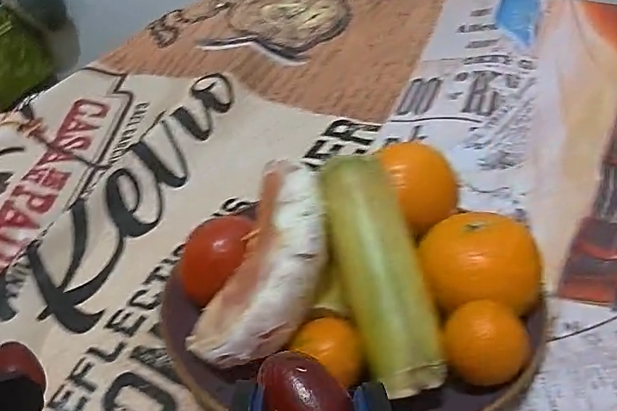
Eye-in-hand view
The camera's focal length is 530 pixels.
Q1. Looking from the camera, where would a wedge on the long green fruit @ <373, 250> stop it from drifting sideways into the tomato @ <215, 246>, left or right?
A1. left

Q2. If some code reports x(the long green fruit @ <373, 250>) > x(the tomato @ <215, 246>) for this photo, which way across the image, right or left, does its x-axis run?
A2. right

